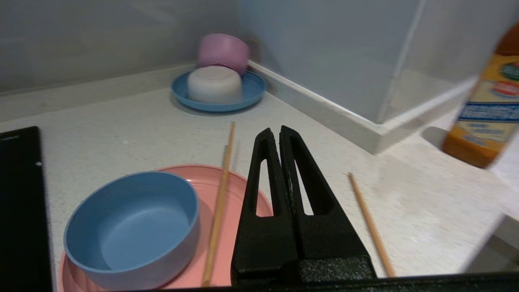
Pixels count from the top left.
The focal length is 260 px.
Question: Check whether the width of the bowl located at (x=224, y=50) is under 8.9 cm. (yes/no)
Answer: yes

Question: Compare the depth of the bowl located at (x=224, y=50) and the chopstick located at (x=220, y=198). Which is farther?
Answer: the bowl

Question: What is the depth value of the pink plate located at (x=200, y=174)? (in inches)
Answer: roughly 13.3 in

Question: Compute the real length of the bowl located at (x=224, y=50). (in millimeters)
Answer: roughly 104 mm

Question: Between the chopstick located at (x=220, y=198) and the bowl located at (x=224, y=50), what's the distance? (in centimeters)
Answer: roughly 34.7 cm

